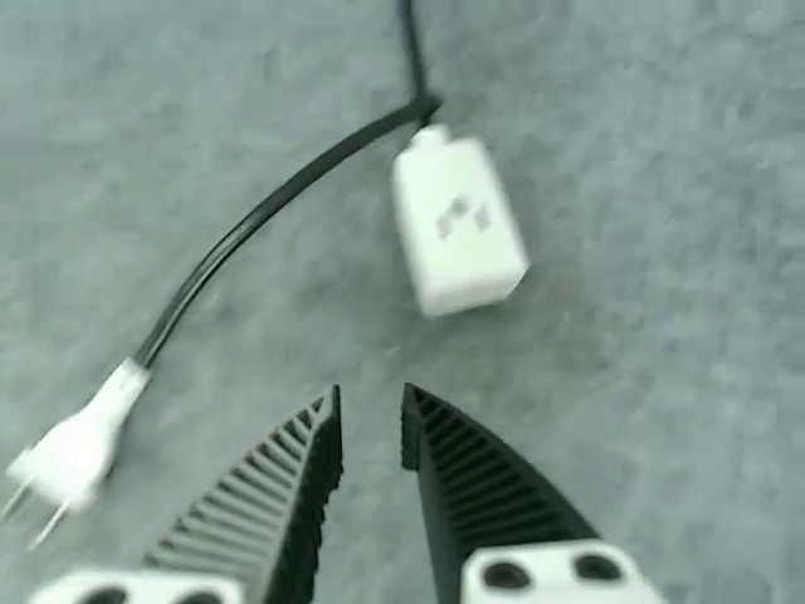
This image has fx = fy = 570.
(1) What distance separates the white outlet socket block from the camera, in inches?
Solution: About 6.5 in
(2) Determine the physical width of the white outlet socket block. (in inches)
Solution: About 1.3 in
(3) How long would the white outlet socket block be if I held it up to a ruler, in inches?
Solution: About 2.3 in
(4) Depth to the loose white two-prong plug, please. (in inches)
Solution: About 6.1 in
